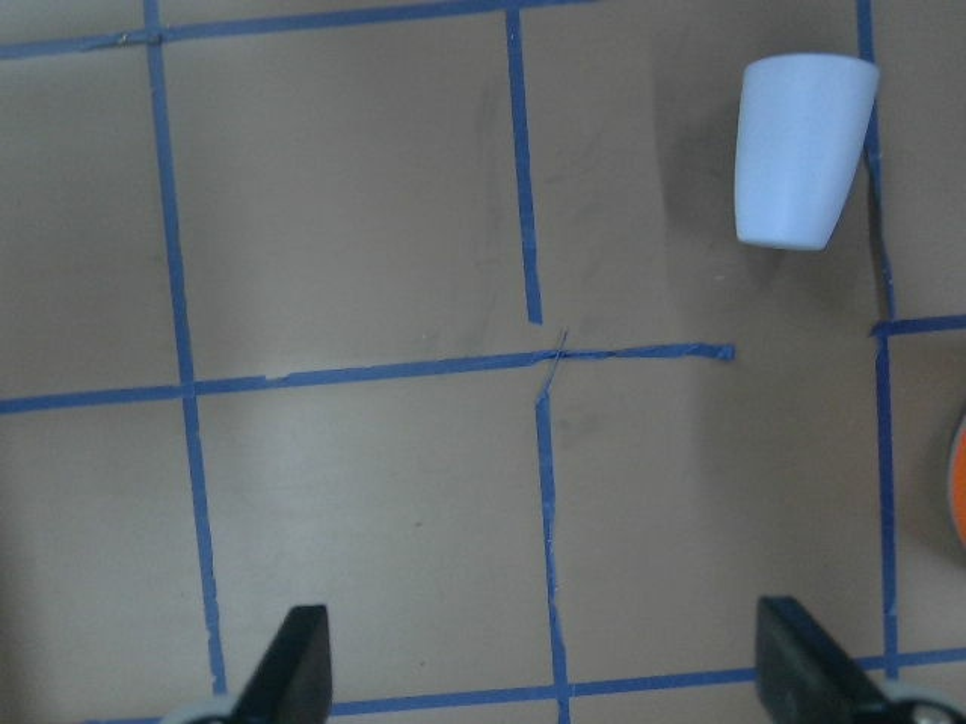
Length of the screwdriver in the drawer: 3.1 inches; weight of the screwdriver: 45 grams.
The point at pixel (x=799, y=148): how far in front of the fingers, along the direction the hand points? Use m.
0.283

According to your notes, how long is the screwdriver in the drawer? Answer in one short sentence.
The screwdriver is 3.1 inches long.

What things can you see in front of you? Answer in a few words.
A cup, tape lines, a rounded object's edge, gripper fingers

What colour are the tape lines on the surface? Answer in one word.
Blue

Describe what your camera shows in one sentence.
A tapered, cup-like object lies on a flat surface marked with a grid of tape, with a rounded object partly in view at the right edge and two dark gripper fingers at the bottom.

